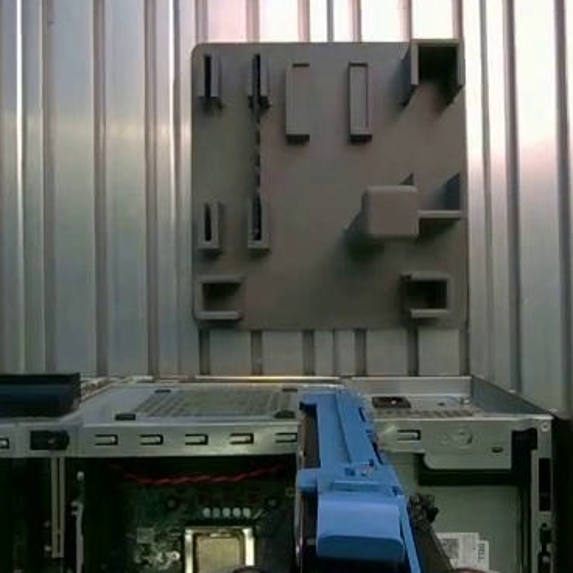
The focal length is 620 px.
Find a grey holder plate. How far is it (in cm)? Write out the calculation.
Pixel: (329, 147)
Opposite edges: (326, 44), (331, 327)
Apparent size = √((331 − 326)² + (327 − 44)²) = 283 px
Physical size ≈ 21.4 cm
Distance from the camera = focal length × physical size ÷ apparent size = 620 × 21.4 ÷ 283 = 46.9 cm
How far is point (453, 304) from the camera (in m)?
0.467
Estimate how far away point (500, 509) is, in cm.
31.3
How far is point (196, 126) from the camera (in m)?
0.464
